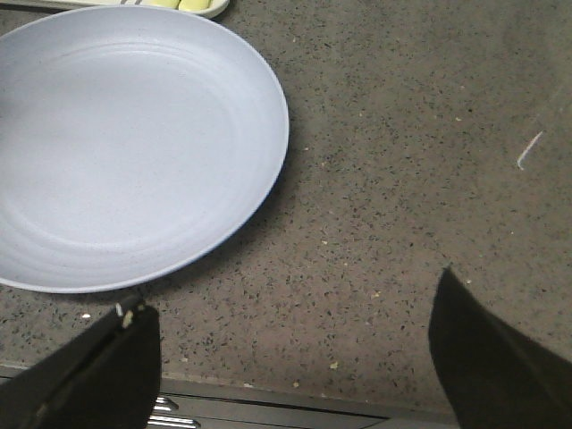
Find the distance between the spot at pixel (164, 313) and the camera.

244 millimetres from the camera.

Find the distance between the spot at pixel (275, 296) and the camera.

251 millimetres from the camera.

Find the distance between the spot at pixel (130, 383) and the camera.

98 millimetres from the camera.

